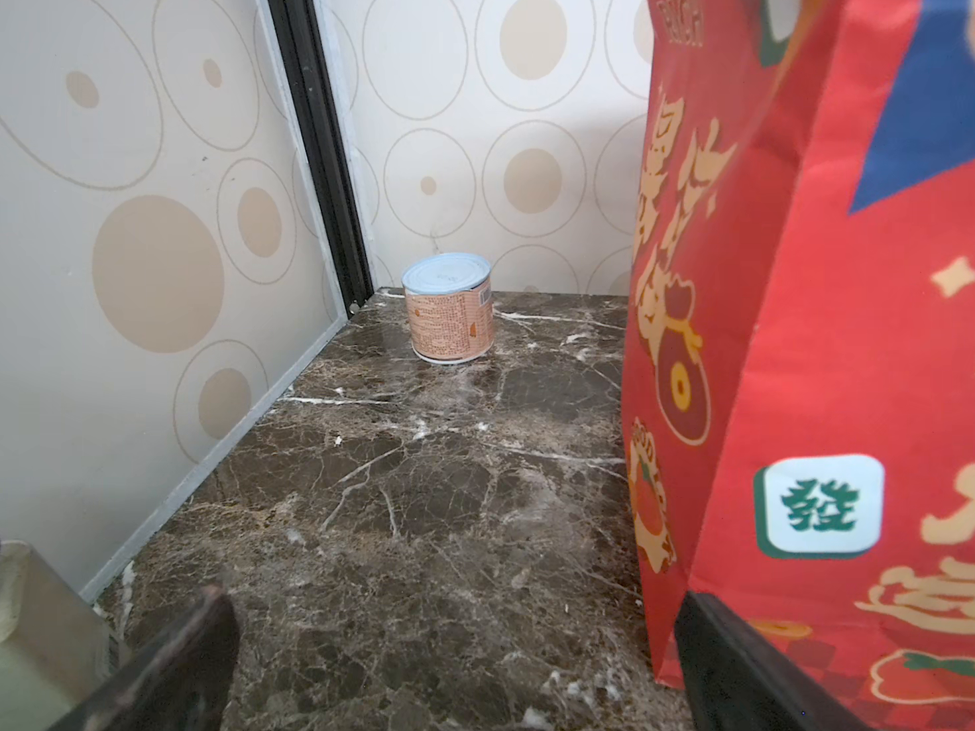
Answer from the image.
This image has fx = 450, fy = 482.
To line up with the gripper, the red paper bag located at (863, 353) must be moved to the left in this image.
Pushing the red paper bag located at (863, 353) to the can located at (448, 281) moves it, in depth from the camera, farther
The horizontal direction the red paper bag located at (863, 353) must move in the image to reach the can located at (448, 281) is left.
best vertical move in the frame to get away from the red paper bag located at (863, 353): down
